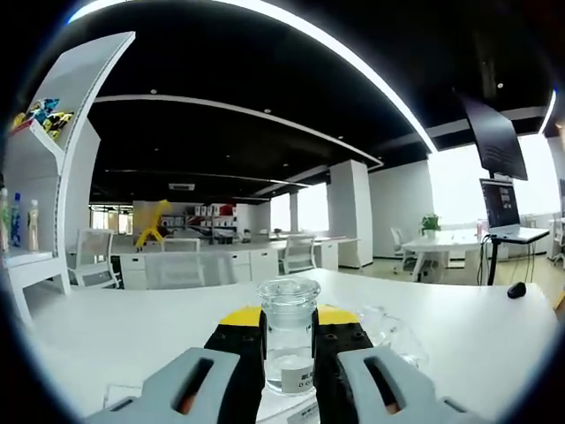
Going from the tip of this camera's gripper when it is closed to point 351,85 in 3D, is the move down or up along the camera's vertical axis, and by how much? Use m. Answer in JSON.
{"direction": "up", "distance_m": 1.866}

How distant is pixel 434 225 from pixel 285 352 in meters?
2.886

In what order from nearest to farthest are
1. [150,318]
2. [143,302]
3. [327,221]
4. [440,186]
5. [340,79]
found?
[150,318], [143,302], [340,79], [440,186], [327,221]

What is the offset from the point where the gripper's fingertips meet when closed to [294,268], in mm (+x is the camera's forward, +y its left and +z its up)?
(2411, -89, -688)

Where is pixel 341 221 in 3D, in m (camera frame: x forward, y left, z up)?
(4.418, -1.291, -0.147)

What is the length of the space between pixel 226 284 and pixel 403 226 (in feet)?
15.741

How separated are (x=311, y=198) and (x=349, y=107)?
3271 millimetres

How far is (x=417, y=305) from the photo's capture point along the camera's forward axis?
414 mm

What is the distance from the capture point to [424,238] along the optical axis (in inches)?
80.95

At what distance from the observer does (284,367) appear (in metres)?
0.085

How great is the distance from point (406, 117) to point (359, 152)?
174.0cm

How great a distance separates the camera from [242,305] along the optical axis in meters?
0.559

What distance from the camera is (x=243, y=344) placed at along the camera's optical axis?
0.201 ft

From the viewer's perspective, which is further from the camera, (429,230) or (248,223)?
(248,223)

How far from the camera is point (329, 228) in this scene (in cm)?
470.5

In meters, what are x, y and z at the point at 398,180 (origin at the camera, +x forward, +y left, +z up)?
(4.405, -3.025, 0.947)

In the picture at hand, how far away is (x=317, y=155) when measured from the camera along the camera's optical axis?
4229mm

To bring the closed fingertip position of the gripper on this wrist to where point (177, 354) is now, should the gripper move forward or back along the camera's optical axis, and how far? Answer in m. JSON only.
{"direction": "forward", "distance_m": 0.121}

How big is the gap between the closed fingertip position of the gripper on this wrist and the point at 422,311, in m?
0.503

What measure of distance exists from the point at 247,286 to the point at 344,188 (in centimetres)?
402.9

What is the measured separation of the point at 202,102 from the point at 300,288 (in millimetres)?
2757

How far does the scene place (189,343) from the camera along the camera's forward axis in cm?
29.9

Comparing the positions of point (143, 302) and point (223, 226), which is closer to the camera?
point (143, 302)

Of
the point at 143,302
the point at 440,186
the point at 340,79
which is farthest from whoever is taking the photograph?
the point at 440,186

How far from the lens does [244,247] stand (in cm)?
247.6

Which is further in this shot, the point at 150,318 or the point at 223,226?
the point at 223,226

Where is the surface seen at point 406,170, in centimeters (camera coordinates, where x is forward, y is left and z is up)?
(420.5, -319.9, 119.7)
